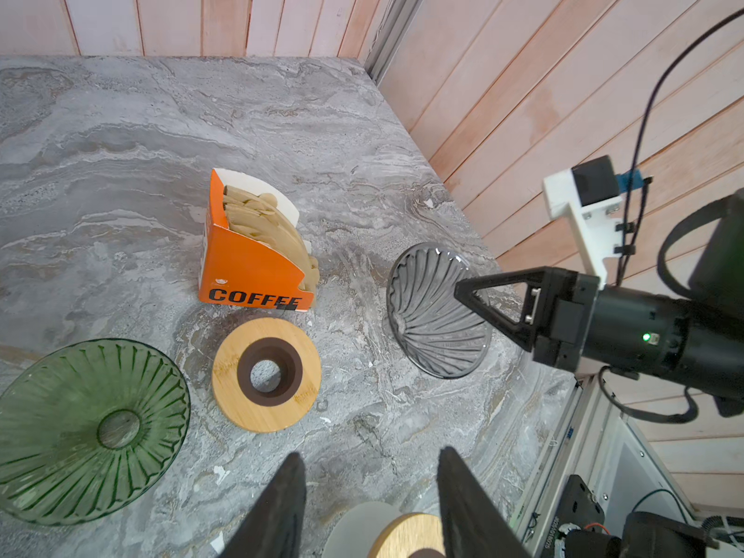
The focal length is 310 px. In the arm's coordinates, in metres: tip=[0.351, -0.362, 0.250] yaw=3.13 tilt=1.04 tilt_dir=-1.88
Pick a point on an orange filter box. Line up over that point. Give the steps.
Orange filter box: at (248, 275)
Where the gripper would land: (247, 473)
Offset right in the picture: about -0.035 m
Offset up in the picture: about 0.146 m
Picture right, in the arm's axes = (cos(yaw), sin(yaw)) = (cos(3.13), sin(3.13)) = (-1.000, 0.012)
Picture up, in the arm's axes = (-sin(yaw), cos(yaw)) = (-0.012, -1.000)
Move = offset right * picture right + offset up * picture up = -0.035 * (-1.000, 0.012) + 0.146 * (-0.012, -1.000) = (0.033, -0.146) m
Goal = tip + move = (0.351, -0.362) + (0.033, -0.146) = (0.384, -0.508) m
Length of the move = sqrt(0.033^2 + (-0.146)^2) = 0.150 m
Already lined up (within 0.02 m)? 0.150 >= 0.02, so no
